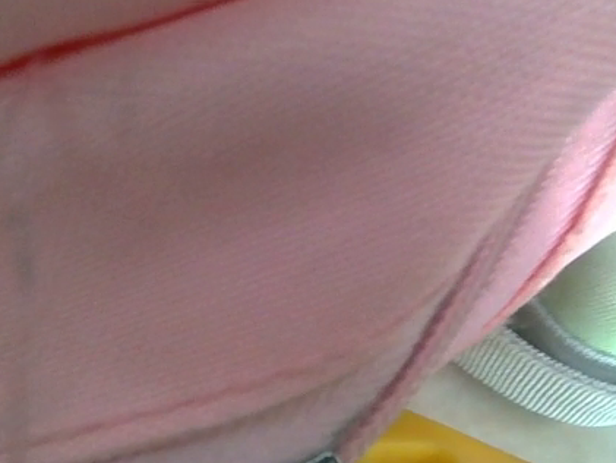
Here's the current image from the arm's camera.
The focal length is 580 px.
From where this photo was taken, how far away is the point at <183, 161>, in millimeters? Format: JSON
Answer: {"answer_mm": 60}
I want to know how far the point at <378, 227> is from the camera. Report lengths in millimeters. Format: JSON
Answer: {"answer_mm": 63}
So how far away from us is the point at <104, 277> in this picture, in millimeters? Format: JSON
Answer: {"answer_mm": 61}
I want to know how far the point at <78, 326> is from the camera. Report lengths in millimeters. Format: JSON
Answer: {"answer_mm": 60}
What distance separates the point at <325, 295> from the camera, in millimeters? Format: JSON
Answer: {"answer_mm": 63}
If I'm looking through this camera, how far away is the point at <477, 462>, in millimeters? Format: JSON
Answer: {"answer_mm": 72}
how far apart the point at <325, 295> and the point at <78, 326>
Report lengths in millimeters. Format: JSON
Answer: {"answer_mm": 26}
Give an estimate of the distance between the point at <477, 462> and the point at <104, 277>. Report lengths in millimeters. Format: JSON
Answer: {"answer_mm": 50}
